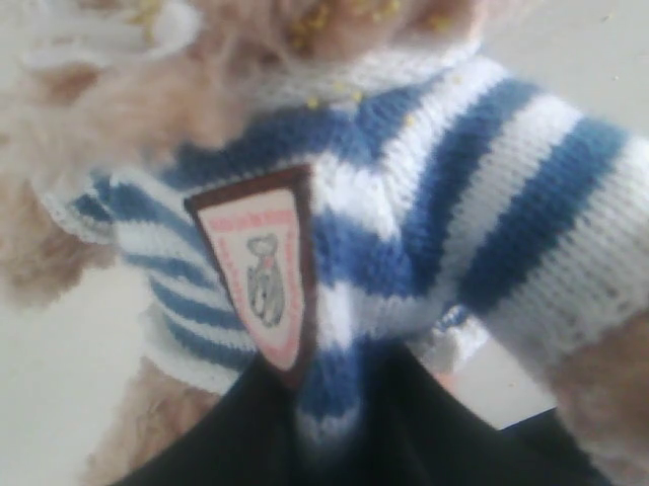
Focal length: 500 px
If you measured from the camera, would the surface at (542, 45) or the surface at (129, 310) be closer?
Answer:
the surface at (542, 45)
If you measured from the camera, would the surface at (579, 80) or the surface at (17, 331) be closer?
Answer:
the surface at (579, 80)
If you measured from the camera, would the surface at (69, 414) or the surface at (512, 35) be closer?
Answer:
the surface at (512, 35)
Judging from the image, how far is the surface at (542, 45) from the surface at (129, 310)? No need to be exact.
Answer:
approximately 24 cm
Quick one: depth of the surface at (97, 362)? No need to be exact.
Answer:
approximately 28 cm
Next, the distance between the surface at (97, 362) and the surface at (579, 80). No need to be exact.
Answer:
approximately 28 cm
